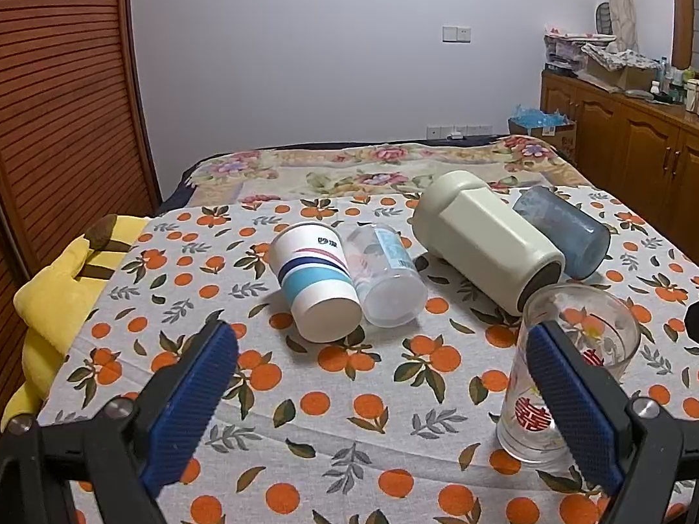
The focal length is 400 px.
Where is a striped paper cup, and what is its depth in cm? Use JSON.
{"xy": [311, 282], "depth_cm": 28.9}
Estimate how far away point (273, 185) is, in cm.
120.2
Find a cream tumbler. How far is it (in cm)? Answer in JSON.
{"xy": [484, 248], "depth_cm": 32.0}
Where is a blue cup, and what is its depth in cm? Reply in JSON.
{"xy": [564, 229], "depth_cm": 36.1}
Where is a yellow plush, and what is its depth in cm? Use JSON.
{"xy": [57, 296], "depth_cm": 41.1}
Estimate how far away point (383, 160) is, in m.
1.413
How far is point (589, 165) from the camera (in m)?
1.895
